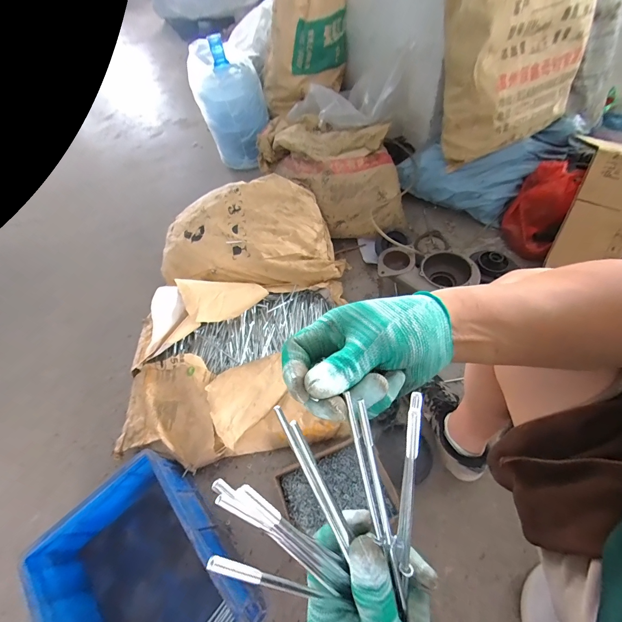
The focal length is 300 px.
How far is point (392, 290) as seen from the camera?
3.273 feet

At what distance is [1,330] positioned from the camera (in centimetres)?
102.0

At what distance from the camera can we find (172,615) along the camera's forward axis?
2.177 feet

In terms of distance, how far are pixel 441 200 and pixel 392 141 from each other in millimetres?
347

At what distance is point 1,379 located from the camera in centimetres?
92.1

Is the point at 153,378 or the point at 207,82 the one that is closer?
the point at 153,378

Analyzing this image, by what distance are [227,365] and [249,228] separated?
0.406 meters

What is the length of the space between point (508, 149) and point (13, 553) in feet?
5.534

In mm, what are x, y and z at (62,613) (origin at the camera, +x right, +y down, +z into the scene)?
(-466, 567, 569)

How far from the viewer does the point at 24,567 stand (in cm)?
58.2

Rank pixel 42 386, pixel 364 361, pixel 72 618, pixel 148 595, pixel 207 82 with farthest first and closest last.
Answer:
pixel 207 82 → pixel 42 386 → pixel 148 595 → pixel 72 618 → pixel 364 361

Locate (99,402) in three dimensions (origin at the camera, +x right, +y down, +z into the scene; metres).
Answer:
(-0.612, 0.264, 0.878)

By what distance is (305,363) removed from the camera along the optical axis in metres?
0.234

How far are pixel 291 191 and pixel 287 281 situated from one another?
0.890 ft

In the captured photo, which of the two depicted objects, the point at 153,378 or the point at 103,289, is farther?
the point at 103,289

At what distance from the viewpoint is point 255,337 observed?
0.892 m

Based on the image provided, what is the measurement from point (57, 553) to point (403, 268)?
1079mm

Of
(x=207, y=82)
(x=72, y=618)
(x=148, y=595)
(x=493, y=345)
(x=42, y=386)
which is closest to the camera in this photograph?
(x=493, y=345)

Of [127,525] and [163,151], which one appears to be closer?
[127,525]

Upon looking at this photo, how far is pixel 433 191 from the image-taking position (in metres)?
1.076

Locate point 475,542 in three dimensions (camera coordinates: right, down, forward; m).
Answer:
(0.331, 0.468, 0.612)

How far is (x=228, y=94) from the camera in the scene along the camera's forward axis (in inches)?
47.82

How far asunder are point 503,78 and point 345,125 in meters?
0.468
